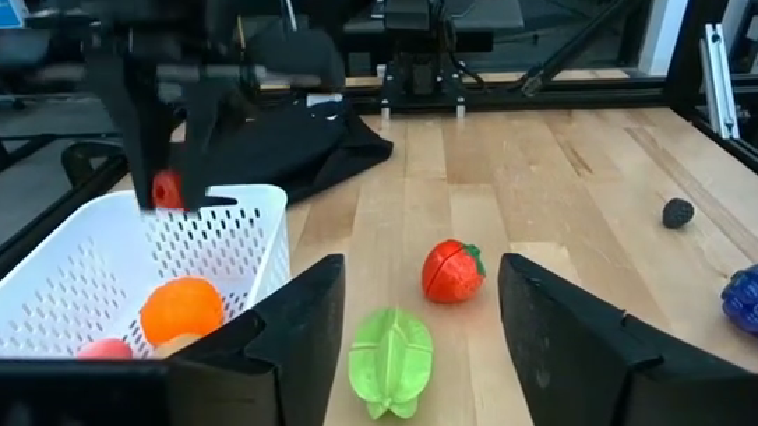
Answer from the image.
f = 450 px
Q: If the orange ball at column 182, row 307 started tipping sideways toward the light green fruit at column 390, row 352, which side of the orange ball, right or left as the camera sees it, would need a brace?
A: Right
Q: If a robot used the orange ball's position as its estimate of where the light green fruit at column 390, row 352 is, which way would that estimate be off in the image, left or right?
A: Left
